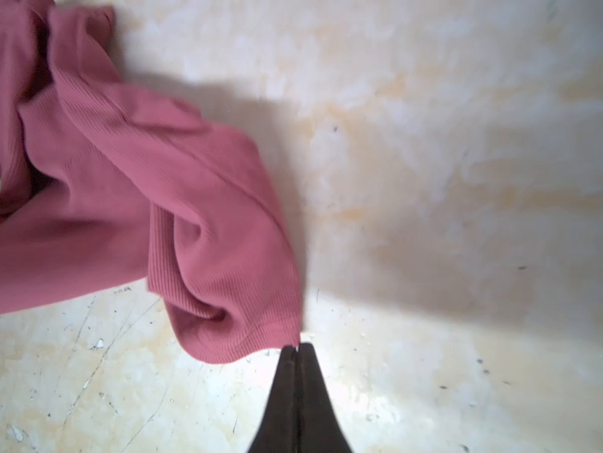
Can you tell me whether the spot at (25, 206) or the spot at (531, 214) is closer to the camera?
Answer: the spot at (531, 214)
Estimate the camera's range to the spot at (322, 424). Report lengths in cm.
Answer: 6.3 cm
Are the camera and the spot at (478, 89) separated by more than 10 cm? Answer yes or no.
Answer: yes
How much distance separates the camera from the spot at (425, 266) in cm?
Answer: 14.3 cm
